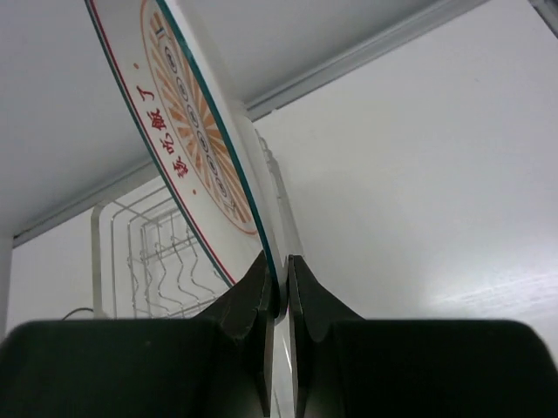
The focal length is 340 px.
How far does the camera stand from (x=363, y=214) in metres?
0.46

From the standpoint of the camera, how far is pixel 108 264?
2.101 ft

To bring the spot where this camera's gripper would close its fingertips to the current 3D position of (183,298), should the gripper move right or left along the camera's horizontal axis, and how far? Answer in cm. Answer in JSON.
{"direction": "left", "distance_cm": 16.0}

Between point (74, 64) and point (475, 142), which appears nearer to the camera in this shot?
point (475, 142)

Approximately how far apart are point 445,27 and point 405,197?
260 millimetres

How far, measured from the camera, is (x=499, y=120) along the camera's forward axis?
16.50 inches

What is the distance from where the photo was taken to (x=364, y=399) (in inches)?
1.29

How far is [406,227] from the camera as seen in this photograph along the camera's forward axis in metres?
0.43

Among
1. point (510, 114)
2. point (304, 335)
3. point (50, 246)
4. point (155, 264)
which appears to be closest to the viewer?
point (304, 335)

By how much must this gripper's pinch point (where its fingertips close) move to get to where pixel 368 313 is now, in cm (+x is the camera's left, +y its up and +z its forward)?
(-10.5, -10.2, 27.2)

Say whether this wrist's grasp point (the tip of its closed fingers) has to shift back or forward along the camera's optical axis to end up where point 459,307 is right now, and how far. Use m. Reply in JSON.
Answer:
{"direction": "forward", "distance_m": 0.233}

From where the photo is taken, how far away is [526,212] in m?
0.38

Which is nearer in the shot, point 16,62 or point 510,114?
point 510,114

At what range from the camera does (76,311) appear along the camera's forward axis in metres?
0.64

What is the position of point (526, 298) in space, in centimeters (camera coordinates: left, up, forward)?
(-25.5, -9.0, 35.8)

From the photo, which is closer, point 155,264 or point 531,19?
point 531,19

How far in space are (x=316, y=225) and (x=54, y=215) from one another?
62.4 centimetres

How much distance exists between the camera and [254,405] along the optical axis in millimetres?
74

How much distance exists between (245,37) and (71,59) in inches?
9.81

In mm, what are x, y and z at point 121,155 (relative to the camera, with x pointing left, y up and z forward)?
(326, 115, 679)

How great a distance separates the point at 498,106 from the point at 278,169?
30.4cm

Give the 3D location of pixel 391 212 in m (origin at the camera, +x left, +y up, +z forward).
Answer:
(-0.138, 0.000, 0.443)

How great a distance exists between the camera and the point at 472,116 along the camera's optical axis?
17.09 inches

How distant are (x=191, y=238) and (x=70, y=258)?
312 mm

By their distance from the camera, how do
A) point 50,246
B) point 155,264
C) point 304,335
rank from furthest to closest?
1. point 50,246
2. point 155,264
3. point 304,335

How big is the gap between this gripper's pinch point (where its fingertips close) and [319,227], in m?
0.34

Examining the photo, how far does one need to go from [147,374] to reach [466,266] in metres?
0.42
